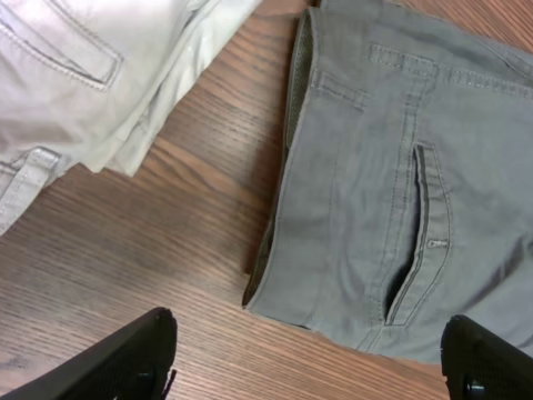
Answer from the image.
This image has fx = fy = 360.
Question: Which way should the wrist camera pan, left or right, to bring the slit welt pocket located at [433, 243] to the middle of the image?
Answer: Right.

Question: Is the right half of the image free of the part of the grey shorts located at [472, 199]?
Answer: No.

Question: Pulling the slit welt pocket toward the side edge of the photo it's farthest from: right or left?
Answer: Left.

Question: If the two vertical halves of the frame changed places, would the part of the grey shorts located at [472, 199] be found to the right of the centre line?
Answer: No.

